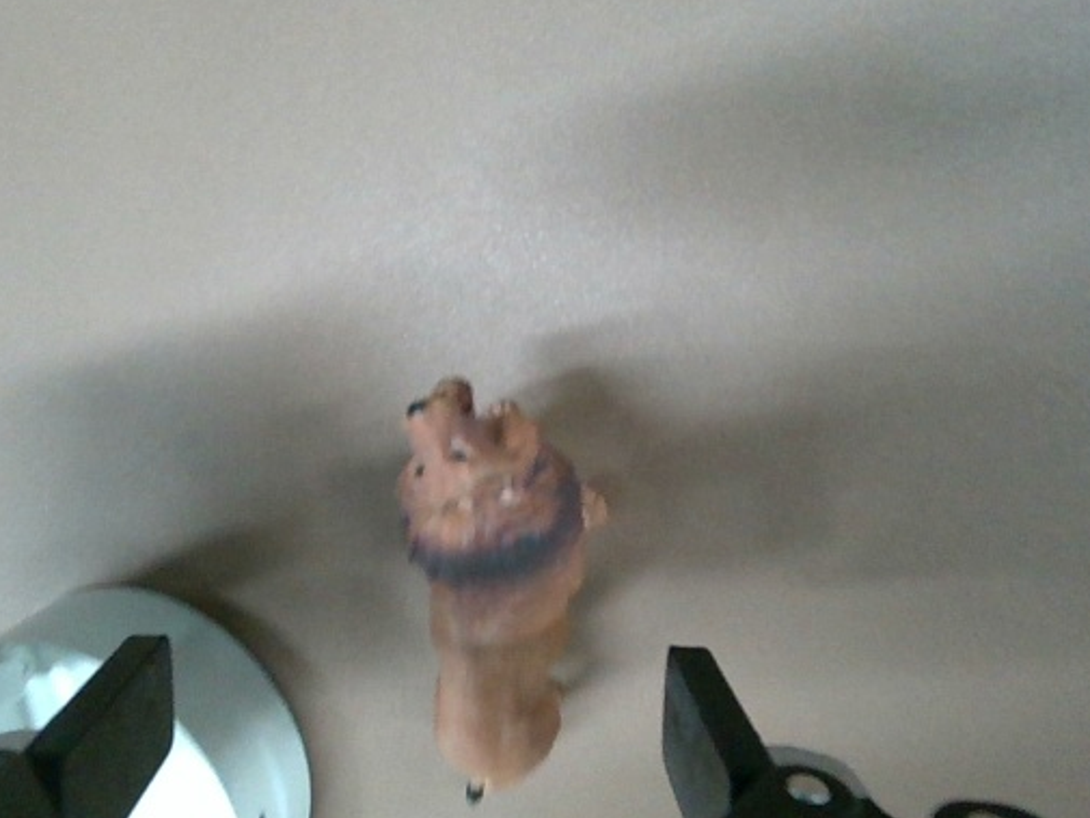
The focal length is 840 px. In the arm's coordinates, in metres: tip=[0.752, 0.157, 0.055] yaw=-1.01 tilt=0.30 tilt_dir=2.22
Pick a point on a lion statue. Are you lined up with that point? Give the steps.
Lion statue: at (493, 614)
Where the gripper would land: (433, 676)
Error right in the image ≈ 0.016 m
Error up in the image ≈ 0.020 m
Image right, in the arm's axes = (cos(yaw), sin(yaw)) = (cos(-1.01), sin(-1.01)) = (0.532, -0.847)
Image up, in the arm's axes = (-sin(yaw), cos(yaw)) = (0.847, 0.532)
Move = error right * image right + error up * image up = 0.016 * (0.532, -0.847) + 0.020 * (0.847, 0.532) = (0.025, -0.003) m
Target = tip + move = (0.752, 0.157) + (0.025, -0.003) = (0.777, 0.154) m
Length of the move = sqrt(0.025^2 + (-0.003)^2) = 0.025 m
Lined up (within 0.02 m)? 0.025 >= 0.02, so no
